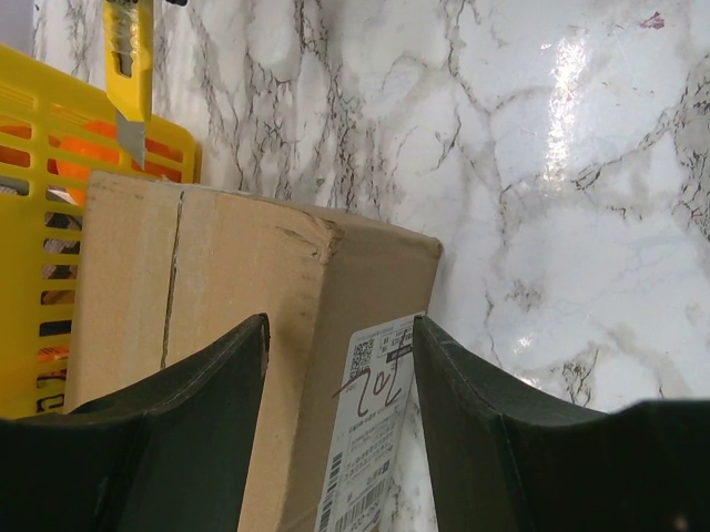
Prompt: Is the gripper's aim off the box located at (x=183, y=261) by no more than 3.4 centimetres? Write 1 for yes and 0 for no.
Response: 0

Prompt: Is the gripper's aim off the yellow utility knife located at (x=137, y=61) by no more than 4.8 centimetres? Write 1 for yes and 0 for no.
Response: 0

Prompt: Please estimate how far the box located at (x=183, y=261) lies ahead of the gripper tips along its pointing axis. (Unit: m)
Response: 0.041 metres

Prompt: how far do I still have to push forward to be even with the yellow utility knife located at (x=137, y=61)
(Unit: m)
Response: 0.097 metres

